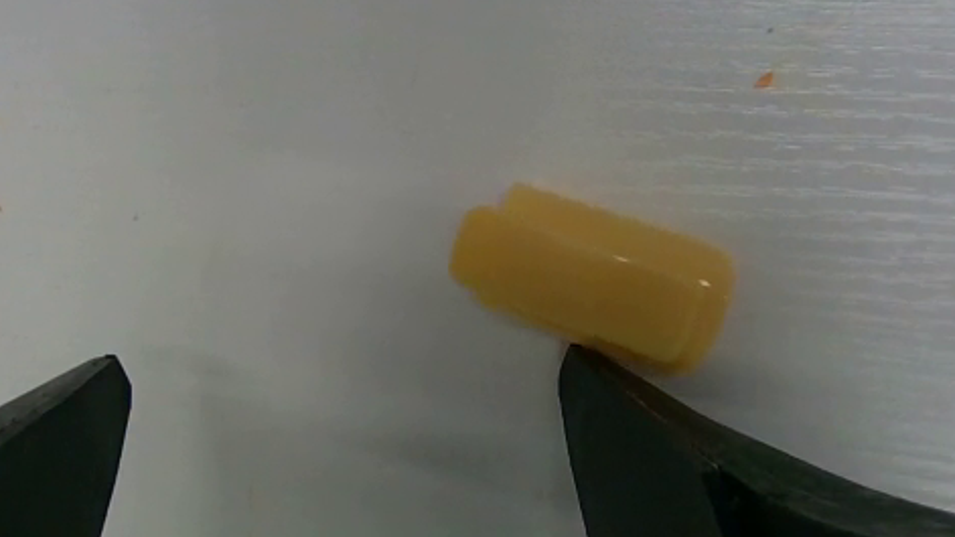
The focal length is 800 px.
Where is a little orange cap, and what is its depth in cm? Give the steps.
Location: (595, 276)
Edges: (457, 232), (722, 321)
Apparent size = √((722 - 457)² + (321 - 232)²) = 280 px
Actual size ≈ 4.9 cm
Depth = focal length × actual size / apparent size = 800 × 4.9 / 280 = 14.0 cm
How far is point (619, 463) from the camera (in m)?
0.118
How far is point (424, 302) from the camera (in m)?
0.161
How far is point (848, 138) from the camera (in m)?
0.128
